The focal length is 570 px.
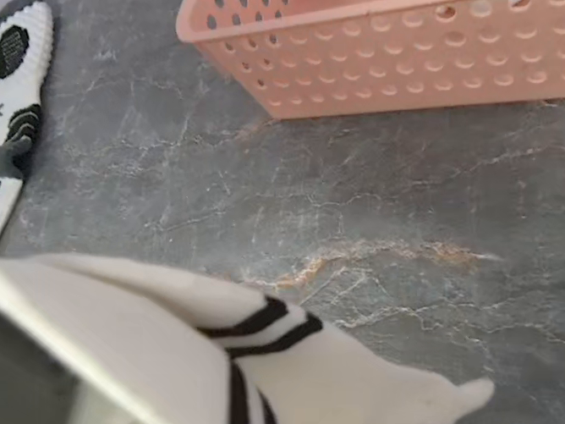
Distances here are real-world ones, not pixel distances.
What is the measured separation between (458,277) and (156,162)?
0.779 feet

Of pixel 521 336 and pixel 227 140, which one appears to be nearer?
pixel 521 336

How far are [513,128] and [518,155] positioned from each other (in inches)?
0.59

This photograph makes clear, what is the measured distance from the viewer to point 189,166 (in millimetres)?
398

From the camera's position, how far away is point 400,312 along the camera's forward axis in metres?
0.271

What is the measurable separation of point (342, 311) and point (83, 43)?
38.1 centimetres

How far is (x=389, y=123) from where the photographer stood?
0.325 m

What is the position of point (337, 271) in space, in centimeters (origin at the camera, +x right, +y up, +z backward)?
(3.0, -3.0, -29.9)

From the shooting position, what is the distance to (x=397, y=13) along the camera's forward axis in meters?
0.251

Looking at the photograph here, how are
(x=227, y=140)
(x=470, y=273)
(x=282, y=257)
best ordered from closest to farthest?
(x=470, y=273) < (x=282, y=257) < (x=227, y=140)

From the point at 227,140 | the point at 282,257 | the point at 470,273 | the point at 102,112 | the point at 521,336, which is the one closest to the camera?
the point at 521,336

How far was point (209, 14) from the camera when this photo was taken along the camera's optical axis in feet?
1.089

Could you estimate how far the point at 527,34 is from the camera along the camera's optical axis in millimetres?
241

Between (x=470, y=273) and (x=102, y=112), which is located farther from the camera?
(x=102, y=112)

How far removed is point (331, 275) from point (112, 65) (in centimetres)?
29.8

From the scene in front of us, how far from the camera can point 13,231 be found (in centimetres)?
47.4

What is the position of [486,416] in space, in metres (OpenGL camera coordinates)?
(0.087, -0.081, -0.230)

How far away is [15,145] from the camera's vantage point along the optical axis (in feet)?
1.591

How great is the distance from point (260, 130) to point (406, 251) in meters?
0.136

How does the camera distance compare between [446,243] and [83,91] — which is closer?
[446,243]

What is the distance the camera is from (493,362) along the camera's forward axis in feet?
0.783

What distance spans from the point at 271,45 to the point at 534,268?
0.162 m

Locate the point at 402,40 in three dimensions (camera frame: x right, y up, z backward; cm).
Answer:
(5.5, 7.1, -26.5)
